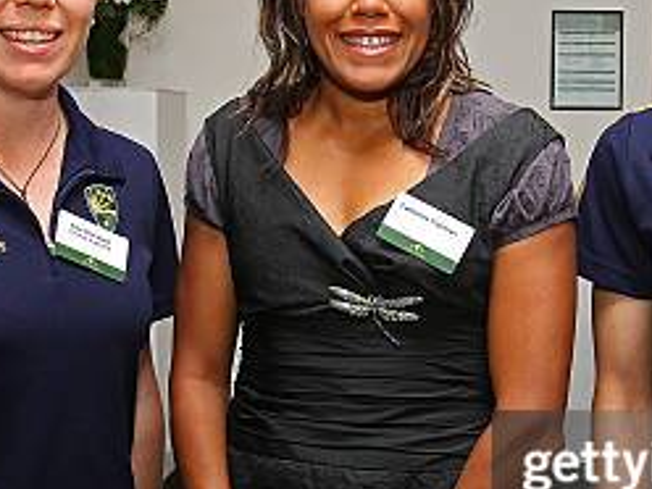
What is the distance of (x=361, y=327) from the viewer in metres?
1.65

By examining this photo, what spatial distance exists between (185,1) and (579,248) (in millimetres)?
3684

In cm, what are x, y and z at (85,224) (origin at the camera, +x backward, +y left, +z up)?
(-163, 26, 2)

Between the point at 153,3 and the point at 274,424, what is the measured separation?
3457 mm

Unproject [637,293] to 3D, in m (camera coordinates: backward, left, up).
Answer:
(-1.60, -0.33, -0.05)

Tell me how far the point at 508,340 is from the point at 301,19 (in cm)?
45

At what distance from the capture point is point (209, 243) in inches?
68.4

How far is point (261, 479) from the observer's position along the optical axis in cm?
168

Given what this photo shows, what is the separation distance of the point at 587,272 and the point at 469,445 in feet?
0.76

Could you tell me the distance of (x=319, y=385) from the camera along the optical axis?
5.46 feet

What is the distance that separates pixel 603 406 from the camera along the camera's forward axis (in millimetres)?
1616

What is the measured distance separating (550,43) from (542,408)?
3428 millimetres

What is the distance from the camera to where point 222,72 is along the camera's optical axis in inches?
203

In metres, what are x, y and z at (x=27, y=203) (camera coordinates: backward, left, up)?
(-1.59, 0.32, 0.04)

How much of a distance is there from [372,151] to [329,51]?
0.12m

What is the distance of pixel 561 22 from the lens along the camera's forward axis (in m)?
4.90

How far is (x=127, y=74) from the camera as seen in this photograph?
522 centimetres

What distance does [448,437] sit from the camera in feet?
5.42
